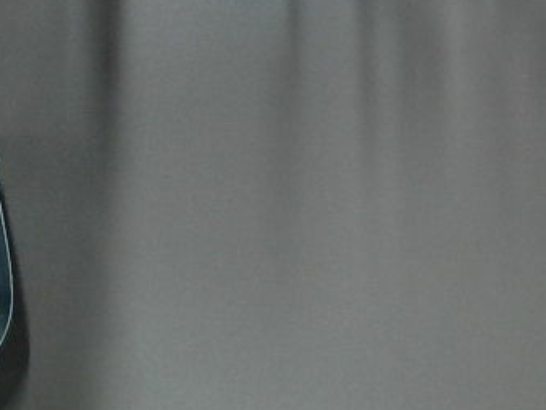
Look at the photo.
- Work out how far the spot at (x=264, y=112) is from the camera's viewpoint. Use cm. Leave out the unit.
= 44.7
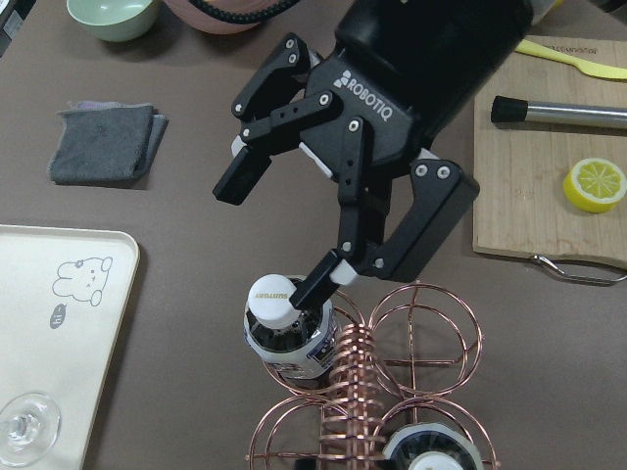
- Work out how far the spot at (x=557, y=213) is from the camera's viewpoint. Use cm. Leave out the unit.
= 50.1
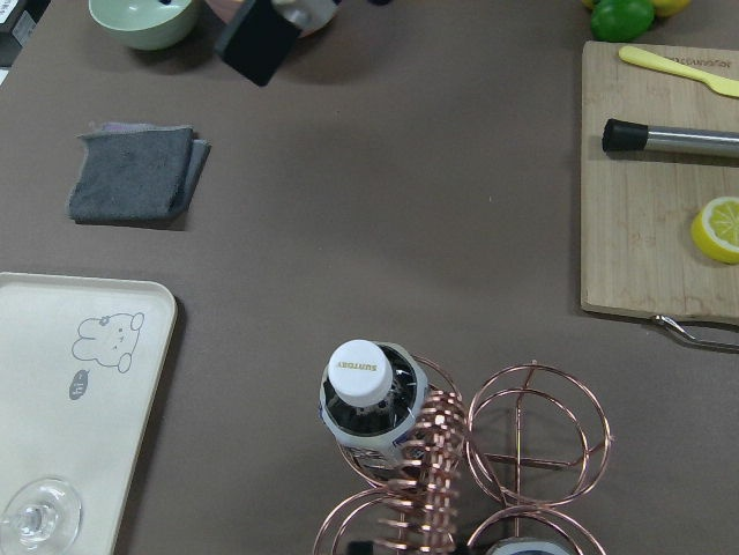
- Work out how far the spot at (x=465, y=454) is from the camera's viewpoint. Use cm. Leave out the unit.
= 43.7
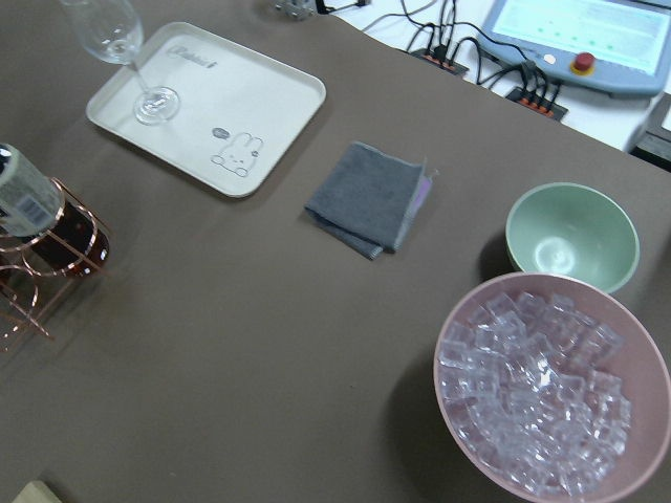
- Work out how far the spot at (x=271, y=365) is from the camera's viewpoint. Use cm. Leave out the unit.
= 54.1
